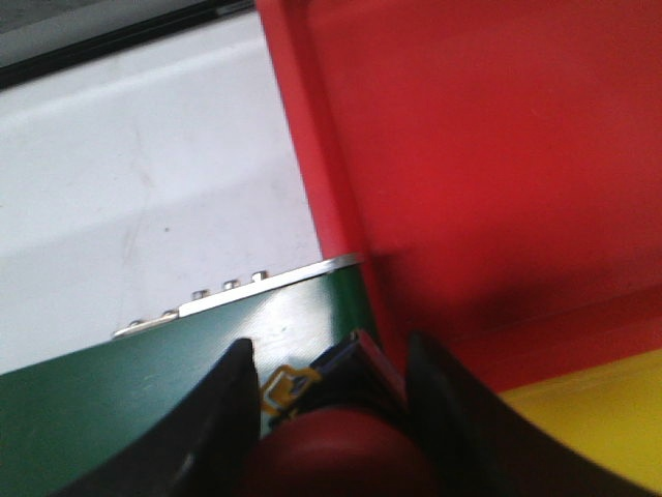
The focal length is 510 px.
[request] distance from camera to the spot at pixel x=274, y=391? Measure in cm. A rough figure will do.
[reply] 13 cm
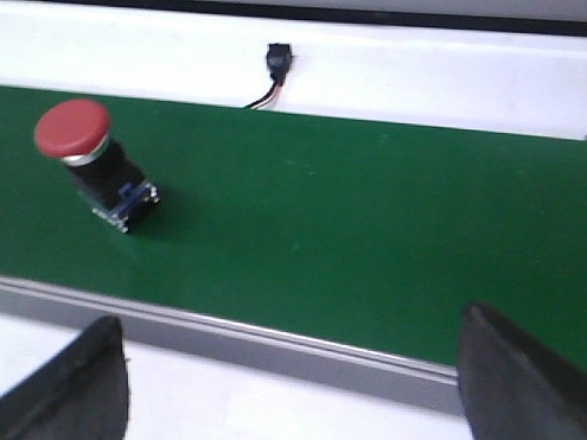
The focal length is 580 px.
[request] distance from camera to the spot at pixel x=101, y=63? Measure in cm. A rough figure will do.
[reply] 53 cm
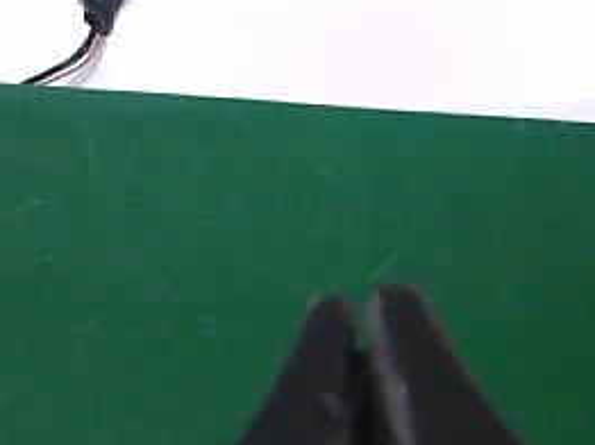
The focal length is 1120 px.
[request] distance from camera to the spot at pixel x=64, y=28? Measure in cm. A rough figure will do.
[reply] 51 cm
